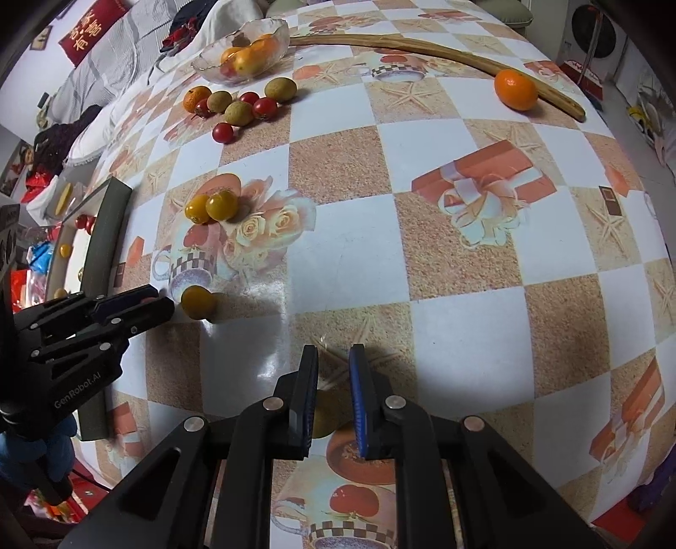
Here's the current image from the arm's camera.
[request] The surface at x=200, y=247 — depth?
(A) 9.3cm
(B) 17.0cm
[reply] (B) 17.0cm
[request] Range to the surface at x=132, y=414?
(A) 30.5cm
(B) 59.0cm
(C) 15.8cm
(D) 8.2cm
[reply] (C) 15.8cm
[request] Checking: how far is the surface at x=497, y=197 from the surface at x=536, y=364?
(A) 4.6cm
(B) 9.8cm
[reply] (B) 9.8cm
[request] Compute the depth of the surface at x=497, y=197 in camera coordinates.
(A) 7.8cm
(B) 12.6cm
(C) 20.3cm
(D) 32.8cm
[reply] (B) 12.6cm
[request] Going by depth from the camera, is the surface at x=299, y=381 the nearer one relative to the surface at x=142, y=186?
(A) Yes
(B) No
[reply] (A) Yes
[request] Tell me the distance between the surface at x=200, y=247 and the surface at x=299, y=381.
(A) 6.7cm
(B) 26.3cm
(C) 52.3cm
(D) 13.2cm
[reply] (D) 13.2cm
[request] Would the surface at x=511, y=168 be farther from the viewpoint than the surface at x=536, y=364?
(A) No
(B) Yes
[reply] (B) Yes
